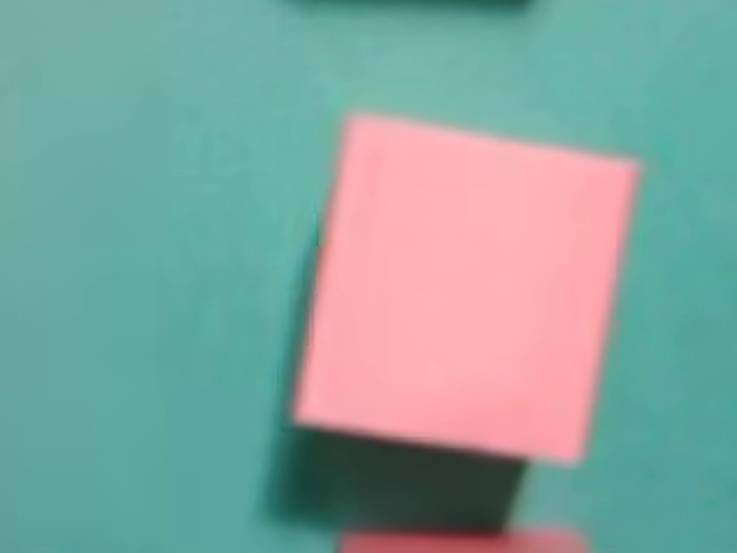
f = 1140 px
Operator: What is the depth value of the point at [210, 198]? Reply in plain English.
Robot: The point at [210, 198] lies at roughly 144 mm from the camera.
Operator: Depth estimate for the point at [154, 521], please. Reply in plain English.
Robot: Seen from the camera, the point at [154, 521] lies at a depth of 145 mm.
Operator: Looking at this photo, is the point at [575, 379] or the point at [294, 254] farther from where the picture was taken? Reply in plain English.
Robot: Of the point at [575, 379] and the point at [294, 254], the camera is farther from the point at [294, 254].
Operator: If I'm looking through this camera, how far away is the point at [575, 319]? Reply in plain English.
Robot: Measured from the camera, the point at [575, 319] is 112 mm away.
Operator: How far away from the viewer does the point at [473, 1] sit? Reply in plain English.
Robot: The depth of the point at [473, 1] is 141 mm.
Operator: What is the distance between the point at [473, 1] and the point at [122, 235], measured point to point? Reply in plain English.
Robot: Between the point at [473, 1] and the point at [122, 235], the distance is 52 mm.
